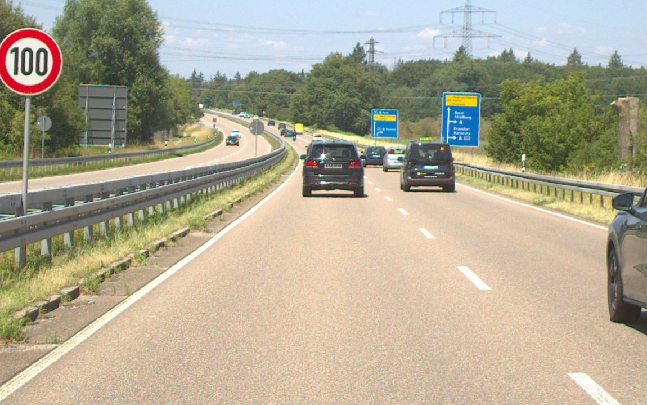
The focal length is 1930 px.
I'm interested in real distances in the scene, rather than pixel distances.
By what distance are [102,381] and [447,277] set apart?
1072 cm

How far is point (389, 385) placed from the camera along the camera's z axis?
40.6 ft

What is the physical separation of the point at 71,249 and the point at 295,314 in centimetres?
759

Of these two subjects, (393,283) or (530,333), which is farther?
(393,283)

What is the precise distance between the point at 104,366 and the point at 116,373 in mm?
471

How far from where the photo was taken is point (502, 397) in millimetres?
11781

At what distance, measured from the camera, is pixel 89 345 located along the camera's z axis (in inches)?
587

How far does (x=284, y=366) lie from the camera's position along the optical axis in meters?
13.5

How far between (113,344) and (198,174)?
2945 centimetres

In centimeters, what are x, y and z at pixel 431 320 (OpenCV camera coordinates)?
(96, 103, 1708)

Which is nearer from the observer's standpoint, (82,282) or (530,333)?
(530,333)

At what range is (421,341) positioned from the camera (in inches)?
601

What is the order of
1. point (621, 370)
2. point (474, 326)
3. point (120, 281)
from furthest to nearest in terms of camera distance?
point (120, 281) → point (474, 326) → point (621, 370)

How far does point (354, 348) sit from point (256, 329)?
177 centimetres

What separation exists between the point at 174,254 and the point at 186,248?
5.40 feet

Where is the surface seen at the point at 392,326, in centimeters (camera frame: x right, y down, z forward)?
(59, 105, 1642)

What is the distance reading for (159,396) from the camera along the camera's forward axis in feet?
38.9

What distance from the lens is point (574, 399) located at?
11665 mm

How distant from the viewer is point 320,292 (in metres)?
20.2

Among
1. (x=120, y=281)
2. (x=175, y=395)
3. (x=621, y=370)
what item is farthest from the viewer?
(x=120, y=281)

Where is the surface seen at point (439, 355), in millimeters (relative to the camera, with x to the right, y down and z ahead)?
(850, 1116, 14192)

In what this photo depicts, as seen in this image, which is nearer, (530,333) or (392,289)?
(530,333)

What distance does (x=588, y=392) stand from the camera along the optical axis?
12067 millimetres
